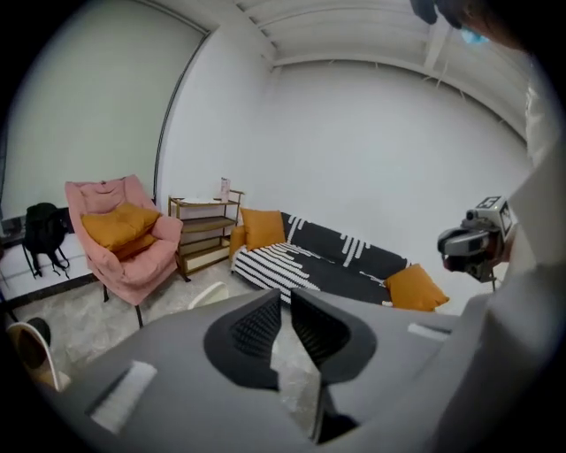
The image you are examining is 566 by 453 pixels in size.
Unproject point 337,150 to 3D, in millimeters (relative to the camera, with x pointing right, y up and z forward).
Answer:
(516, 751, 1194)

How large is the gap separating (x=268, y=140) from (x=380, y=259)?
6.037ft

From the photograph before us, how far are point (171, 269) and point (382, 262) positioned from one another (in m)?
1.789

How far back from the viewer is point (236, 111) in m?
1.212

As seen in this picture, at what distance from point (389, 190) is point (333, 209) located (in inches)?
22.49

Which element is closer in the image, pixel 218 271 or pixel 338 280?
pixel 338 280

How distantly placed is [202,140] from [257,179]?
2.592 ft

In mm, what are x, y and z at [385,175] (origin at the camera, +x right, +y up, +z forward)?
(928, 466, 1040)

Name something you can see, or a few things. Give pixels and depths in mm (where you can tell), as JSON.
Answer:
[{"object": "pink armchair", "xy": [147, 269]}, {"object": "low shelf", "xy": [203, 232]}, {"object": "white lid", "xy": [209, 293], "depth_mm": 363}]

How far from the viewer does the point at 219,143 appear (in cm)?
123.0

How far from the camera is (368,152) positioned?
107.0 centimetres

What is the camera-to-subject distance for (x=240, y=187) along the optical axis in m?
1.673

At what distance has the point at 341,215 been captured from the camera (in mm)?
1281

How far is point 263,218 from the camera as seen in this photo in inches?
48.48

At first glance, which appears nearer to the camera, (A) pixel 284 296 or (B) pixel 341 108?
(A) pixel 284 296

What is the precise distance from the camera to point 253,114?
1402 mm

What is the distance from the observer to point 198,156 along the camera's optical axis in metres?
1.098

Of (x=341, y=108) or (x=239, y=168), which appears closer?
(x=341, y=108)
